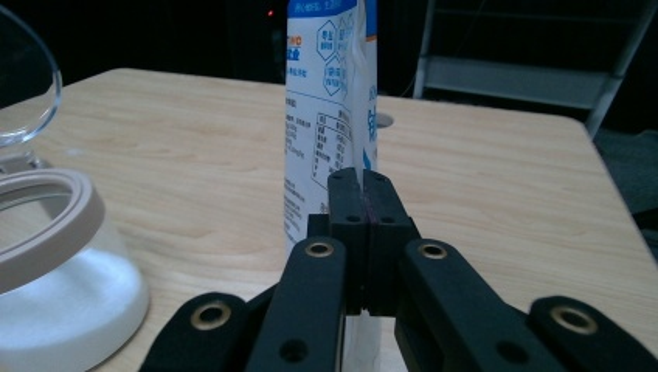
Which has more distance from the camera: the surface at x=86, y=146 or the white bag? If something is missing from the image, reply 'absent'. the surface at x=86, y=146
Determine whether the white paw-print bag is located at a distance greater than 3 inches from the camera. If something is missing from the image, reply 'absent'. absent
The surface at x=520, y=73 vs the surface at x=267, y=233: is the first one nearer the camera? no
